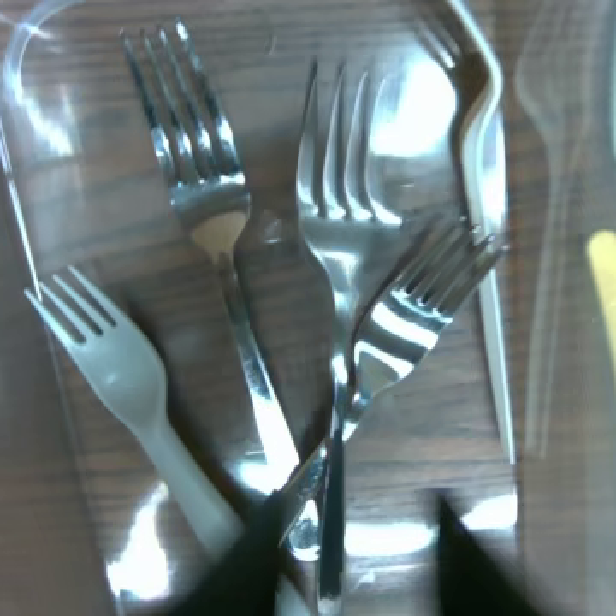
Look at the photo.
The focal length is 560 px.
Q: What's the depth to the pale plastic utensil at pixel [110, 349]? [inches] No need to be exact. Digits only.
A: 8
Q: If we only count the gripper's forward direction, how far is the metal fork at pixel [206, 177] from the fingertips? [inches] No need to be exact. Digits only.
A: 4
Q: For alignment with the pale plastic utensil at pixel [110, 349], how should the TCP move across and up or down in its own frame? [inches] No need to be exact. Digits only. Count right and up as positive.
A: -3, -1
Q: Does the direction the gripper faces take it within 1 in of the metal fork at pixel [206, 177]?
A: no
